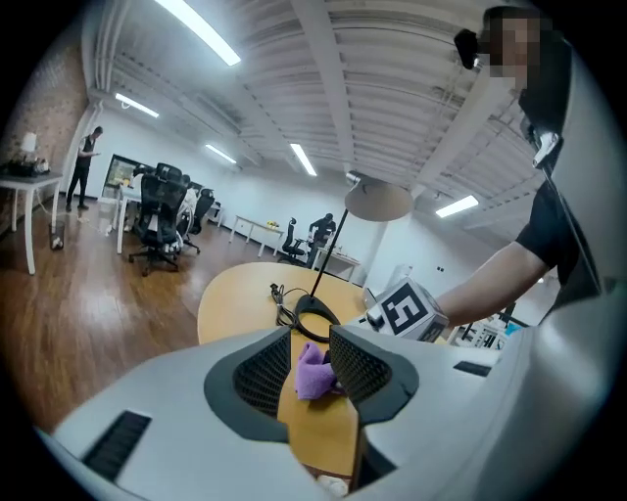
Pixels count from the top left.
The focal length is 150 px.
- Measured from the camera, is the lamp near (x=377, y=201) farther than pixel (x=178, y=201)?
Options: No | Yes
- No
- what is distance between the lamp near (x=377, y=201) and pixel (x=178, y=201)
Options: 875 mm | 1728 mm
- 1728 mm
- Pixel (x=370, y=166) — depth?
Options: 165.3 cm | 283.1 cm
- 283.1 cm
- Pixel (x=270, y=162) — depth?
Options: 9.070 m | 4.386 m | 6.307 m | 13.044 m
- 4.386 m
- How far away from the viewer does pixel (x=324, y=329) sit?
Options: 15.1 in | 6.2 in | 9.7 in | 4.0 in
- 15.1 in
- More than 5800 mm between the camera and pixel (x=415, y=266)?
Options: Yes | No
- No
